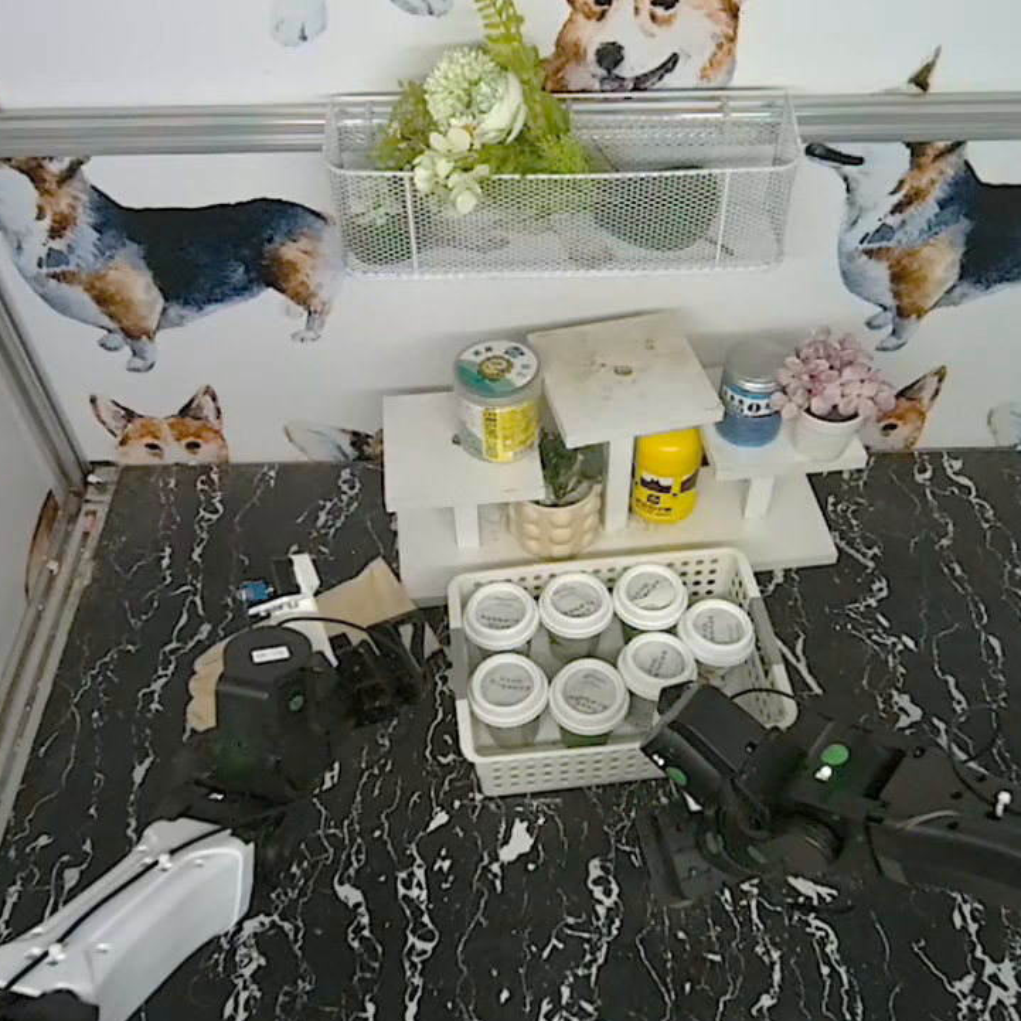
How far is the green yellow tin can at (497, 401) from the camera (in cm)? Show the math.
Physical size ≈ 11.6 cm
Edge pixels: (497, 339), (497, 463)
Apparent size = 463 − 339 = 124 px
Focal length ≈ 1060 px
Distance = focal length × physical size / apparent size = 1060 × 11.6 / 124 = 99.2 cm
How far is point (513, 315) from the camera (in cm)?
111.7
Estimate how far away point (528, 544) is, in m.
1.120
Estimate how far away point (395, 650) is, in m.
0.786
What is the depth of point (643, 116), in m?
0.923
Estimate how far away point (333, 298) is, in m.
1.103
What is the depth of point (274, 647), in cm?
68.9
